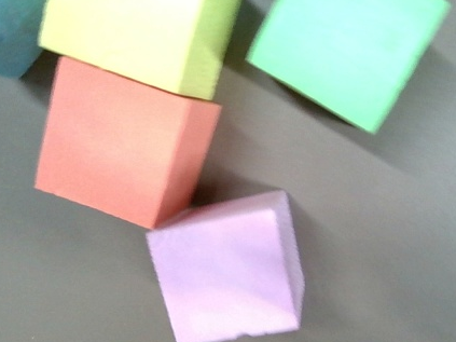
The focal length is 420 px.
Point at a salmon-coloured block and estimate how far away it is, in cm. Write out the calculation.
Location: (126, 146)
Endpoints: (46, 123), (199, 171)
Span in pixels = √((199 - 46)² + (171 - 123)²) = 160 px
Actual span ≈ 7.7 cm
Distance = focal length × actual span / span in pixels = 420 × 7.7 / 160 = 20.2 cm
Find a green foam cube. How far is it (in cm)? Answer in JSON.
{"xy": [348, 27], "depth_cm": 16.8}
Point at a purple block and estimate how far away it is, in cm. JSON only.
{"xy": [226, 257], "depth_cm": 19.4}
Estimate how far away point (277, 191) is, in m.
0.243
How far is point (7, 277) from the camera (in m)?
0.271
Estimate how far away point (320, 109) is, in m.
0.233
